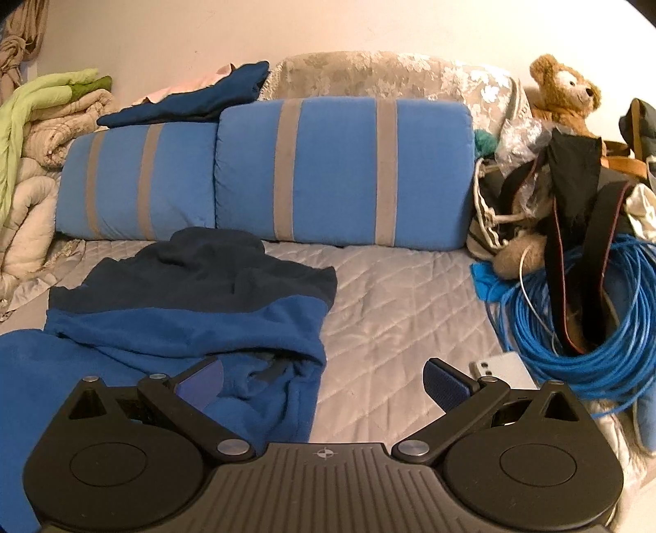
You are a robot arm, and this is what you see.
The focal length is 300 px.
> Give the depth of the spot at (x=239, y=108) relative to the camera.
23.6 inches
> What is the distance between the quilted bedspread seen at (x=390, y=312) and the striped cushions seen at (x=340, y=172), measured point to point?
11.9 inches
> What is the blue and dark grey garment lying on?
A pale quilted cover
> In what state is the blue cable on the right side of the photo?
The blue cable is wound into a coil.
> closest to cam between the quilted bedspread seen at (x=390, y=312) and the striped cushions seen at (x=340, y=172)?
the quilted bedspread
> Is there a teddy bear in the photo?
Yes, there is.
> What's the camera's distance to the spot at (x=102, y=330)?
14.3 inches
